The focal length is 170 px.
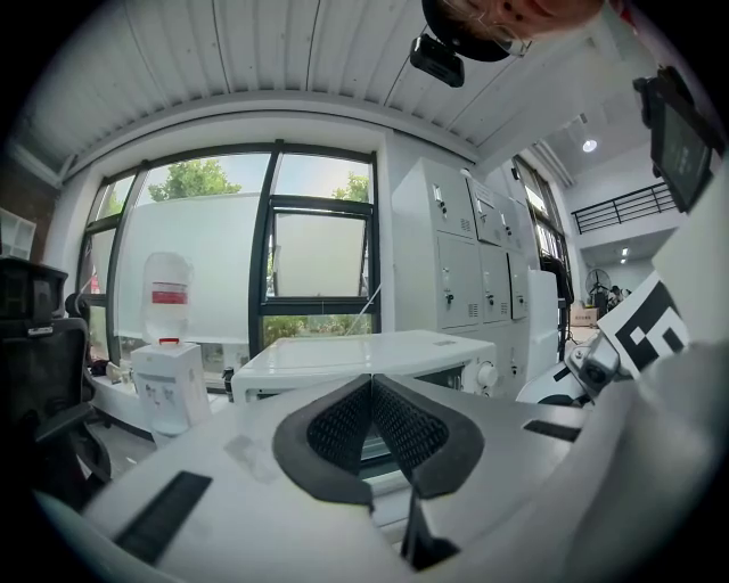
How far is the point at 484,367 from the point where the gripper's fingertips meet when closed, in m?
0.258

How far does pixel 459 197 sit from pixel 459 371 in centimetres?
91.9

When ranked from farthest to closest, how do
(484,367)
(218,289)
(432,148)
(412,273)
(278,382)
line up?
(432,148) → (218,289) → (412,273) → (484,367) → (278,382)

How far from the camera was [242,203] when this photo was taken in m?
1.141

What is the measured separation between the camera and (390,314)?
116.3 cm

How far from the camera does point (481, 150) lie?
1483 millimetres

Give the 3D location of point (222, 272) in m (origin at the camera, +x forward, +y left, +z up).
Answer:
(1.077, 1.116, 0.139)

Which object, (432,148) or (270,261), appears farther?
(432,148)

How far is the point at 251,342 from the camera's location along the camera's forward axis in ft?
3.384

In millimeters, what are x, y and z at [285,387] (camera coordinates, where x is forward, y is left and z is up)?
(174, 98, -113)

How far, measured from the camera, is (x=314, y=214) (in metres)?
1.347

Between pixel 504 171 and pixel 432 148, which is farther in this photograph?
pixel 504 171

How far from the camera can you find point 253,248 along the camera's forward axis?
1080 mm

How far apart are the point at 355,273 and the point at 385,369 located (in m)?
1.307

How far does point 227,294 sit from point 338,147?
166.2cm

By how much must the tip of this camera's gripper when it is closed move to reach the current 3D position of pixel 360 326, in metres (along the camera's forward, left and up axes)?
(1.309, 0.081, -0.243)

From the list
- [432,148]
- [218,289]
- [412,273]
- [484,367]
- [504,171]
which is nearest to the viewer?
[484,367]

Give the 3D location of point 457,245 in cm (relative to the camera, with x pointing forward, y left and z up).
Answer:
(76.9, -42.8, 22.2)

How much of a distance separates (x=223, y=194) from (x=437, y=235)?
1.690 m

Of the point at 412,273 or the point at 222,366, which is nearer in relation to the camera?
the point at 412,273

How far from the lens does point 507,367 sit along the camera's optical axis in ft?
2.746

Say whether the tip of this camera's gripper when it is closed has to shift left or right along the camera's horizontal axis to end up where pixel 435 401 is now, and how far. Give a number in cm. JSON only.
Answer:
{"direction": "right", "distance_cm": 2.2}

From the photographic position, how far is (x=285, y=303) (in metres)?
1.157

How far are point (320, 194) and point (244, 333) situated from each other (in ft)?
4.267

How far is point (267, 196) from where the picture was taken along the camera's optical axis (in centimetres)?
113.3

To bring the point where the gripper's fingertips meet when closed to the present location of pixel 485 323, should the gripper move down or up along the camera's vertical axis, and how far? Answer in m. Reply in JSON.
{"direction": "down", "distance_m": 0.119}

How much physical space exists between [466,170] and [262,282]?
160.7 centimetres
